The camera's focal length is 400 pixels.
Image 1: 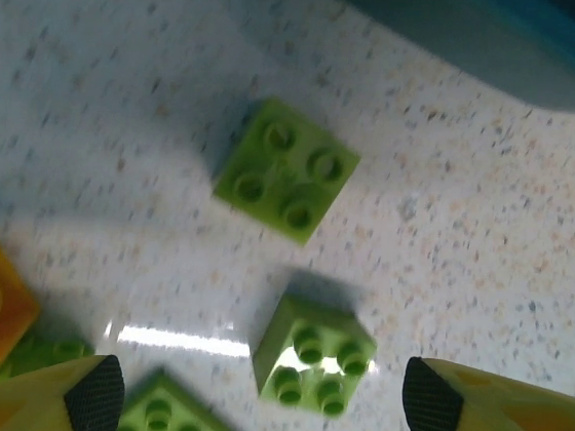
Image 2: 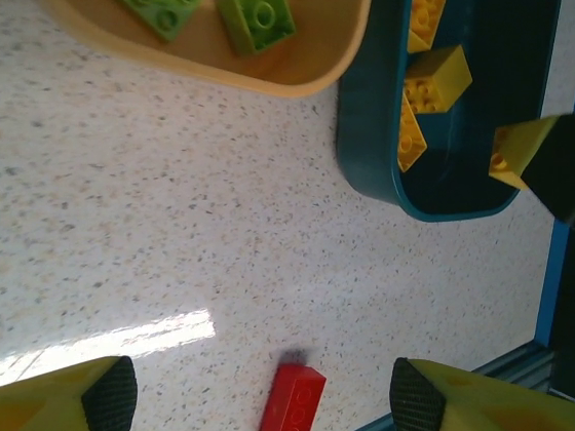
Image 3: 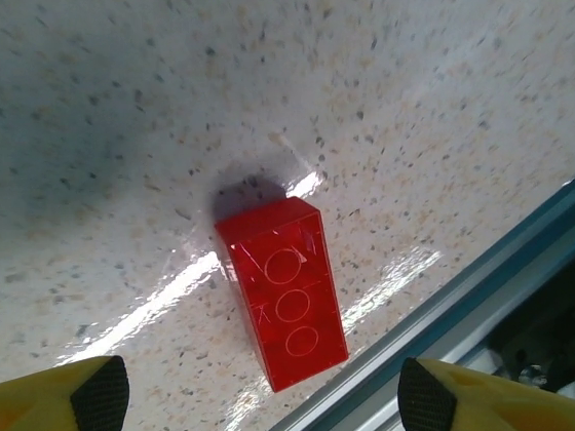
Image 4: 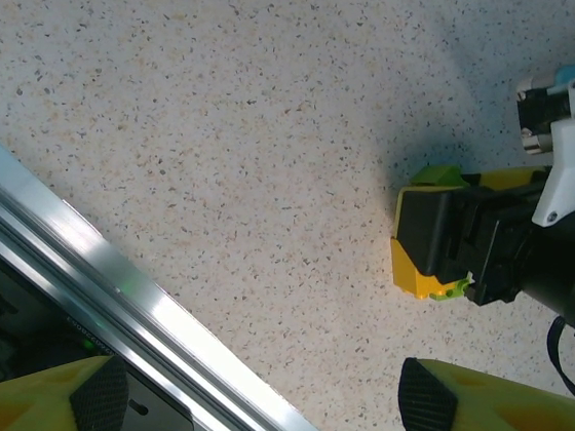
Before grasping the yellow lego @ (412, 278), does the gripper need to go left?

No

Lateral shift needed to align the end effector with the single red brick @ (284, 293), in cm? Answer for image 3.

0.7 cm to the right

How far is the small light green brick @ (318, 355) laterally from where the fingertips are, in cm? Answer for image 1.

1.7 cm to the right

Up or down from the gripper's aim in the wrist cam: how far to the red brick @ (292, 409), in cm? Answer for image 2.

17.9 cm down

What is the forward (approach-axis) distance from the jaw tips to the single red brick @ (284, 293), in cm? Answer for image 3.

4.2 cm

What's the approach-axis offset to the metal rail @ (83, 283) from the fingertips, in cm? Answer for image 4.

15.4 cm

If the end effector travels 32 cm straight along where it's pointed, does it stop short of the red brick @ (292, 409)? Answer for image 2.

No

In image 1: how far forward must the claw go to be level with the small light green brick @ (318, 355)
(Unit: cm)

2.9 cm

